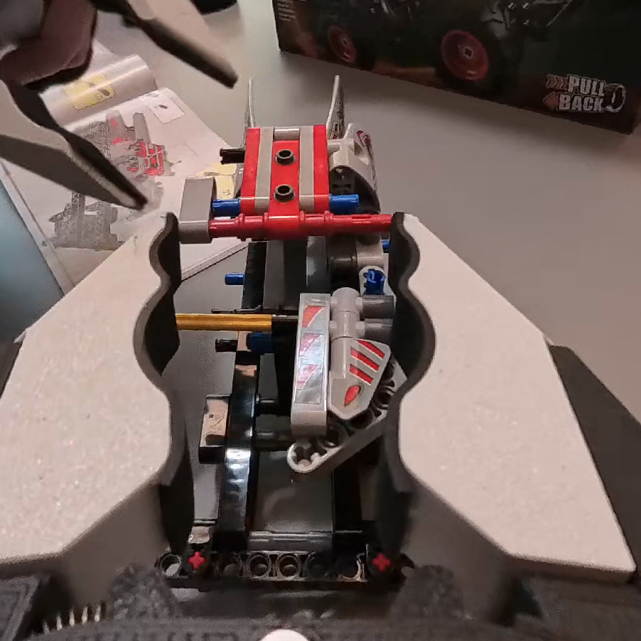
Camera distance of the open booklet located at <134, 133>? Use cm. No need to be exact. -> Estimated at 35 centimetres.
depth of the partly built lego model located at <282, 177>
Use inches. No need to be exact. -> The partly built lego model located at <282, 177> sits about 6 inches away.
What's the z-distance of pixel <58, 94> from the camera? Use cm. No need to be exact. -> Looks like 38 centimetres.
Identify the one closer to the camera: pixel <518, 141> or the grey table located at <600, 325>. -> The grey table located at <600, 325>, I think.
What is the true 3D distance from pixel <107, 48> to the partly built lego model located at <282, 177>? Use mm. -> That's roughly 421 millimetres.
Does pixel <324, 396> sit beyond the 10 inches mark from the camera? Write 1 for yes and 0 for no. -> 0
